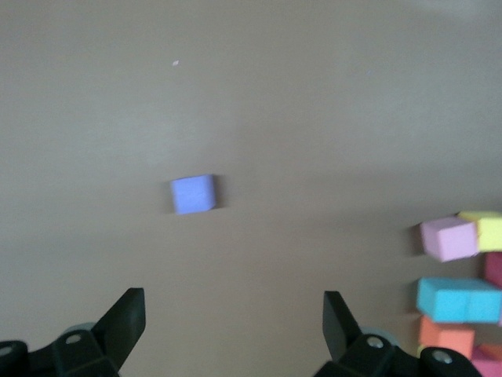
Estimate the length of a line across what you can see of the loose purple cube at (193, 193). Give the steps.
Real size: about 6.3 cm
Endpoints: (191, 176), (196, 212)
Size in pixels = sqrt((196 - 191)^2 + (212 - 176)^2) = 36 px
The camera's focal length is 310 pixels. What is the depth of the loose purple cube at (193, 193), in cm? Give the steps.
Depth = focal length * real size / size in pixels = 310 * 6.3 / 36 = 54.2 cm
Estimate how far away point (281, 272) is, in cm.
61.2
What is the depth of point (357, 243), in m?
0.601
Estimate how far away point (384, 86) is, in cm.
56.1
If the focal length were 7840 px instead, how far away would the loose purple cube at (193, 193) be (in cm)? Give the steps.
Depth = focal length * real size / size in pixels = 7840 * 6.3 / 36 = 1372.0 cm
